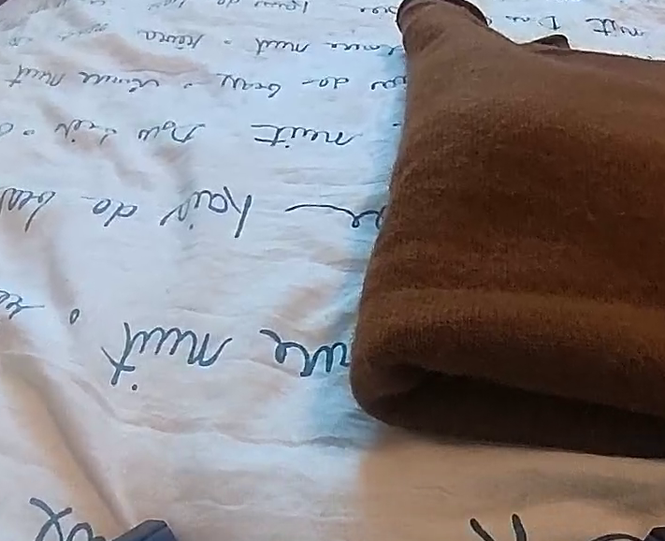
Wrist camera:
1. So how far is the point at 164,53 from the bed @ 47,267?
20.9 centimetres.
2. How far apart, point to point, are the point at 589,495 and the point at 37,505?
12.5 centimetres.
